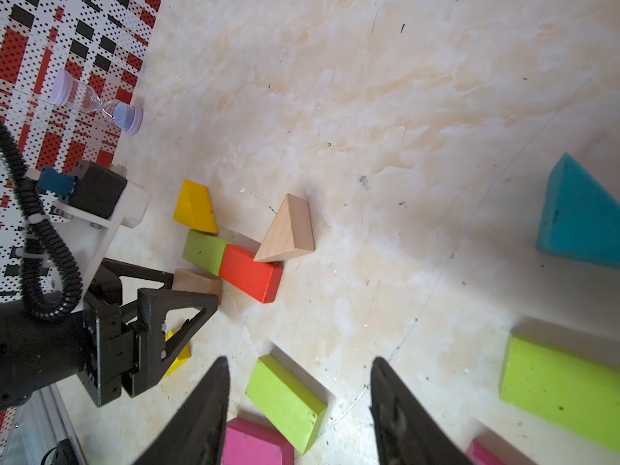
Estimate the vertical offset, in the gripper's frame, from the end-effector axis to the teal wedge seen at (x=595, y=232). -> Up by 3.5 cm.
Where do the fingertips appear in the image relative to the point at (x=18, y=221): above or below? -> Below.
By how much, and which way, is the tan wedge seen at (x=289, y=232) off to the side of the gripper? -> Left by 0.5 cm.
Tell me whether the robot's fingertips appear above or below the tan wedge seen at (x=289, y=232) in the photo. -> Below.
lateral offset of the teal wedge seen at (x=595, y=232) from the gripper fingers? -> Right by 12.4 cm.
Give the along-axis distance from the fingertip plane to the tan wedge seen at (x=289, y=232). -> About 11.0 cm.
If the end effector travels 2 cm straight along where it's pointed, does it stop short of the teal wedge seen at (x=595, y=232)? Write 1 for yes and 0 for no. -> 1
